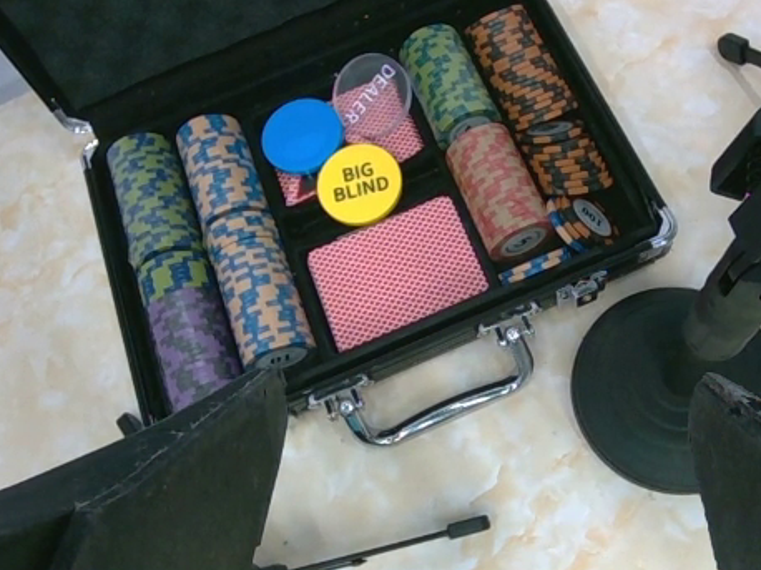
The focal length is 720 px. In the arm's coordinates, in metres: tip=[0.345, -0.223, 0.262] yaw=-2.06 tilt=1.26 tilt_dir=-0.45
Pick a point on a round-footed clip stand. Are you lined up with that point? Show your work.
Round-footed clip stand: pixel (637, 374)
Going straight down, the gripper lands at: (534, 511)
Error right in the image ≈ 0.056 m
Error up in the image ≈ 0.066 m
Image right, in the arm's axes = (cos(yaw), sin(yaw)) = (cos(-2.06), sin(-2.06)) = (-0.470, -0.883)
Image up, in the arm's axes = (-sin(yaw), cos(yaw)) = (0.883, -0.470)
Move = error right × image right + error up × image up = 0.056 × (-0.470, -0.883) + 0.066 × (0.883, -0.470) = (0.032, -0.080) m
New position = tip + move = (0.345, -0.223) + (0.032, -0.080) = (0.377, -0.303) m
Length of the move = √(0.032² + (-0.080)²) = 0.086 m
Lined up (within 0.02 m)? 0.086 ≥ 0.02, so no
